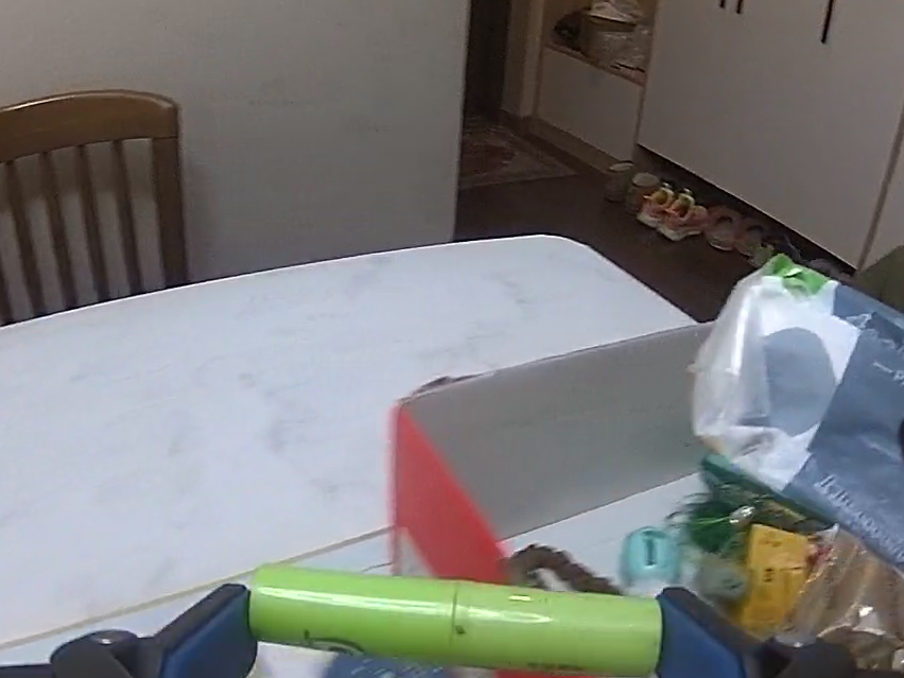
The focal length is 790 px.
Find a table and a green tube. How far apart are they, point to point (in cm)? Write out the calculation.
Table: at (53, 414), depth ≈ 46.8 cm
Green tube: at (453, 626), depth ≈ 14.4 cm
Difference in the image plane ≈ 26.6 cm
Depth difference = 46.8 − 14.4 = 32.4 cm
Total distance = √(difference in the image plane² + depth difference²) = √(26.6² + 32.4²) = 41.9 cm
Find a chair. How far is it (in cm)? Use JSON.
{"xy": [42, 202], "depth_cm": 101.4}
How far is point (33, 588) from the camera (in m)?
0.361
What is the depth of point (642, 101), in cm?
254.6
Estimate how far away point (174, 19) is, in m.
1.027
